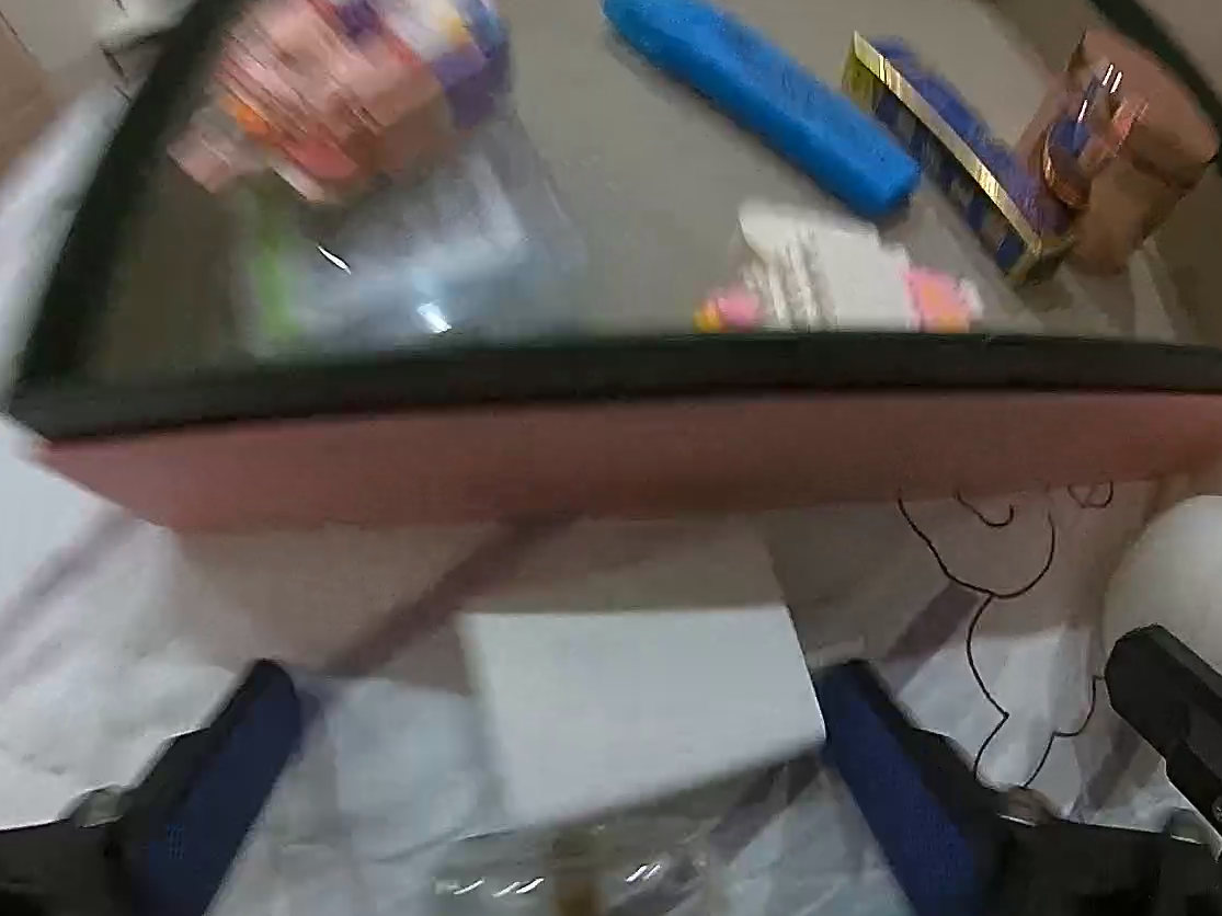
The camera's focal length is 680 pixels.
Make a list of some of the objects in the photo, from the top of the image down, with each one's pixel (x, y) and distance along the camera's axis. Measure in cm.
1. blue gold small box: [1021, 230], 12.2 cm
2. clear plastic container: [483, 242], 10.3 cm

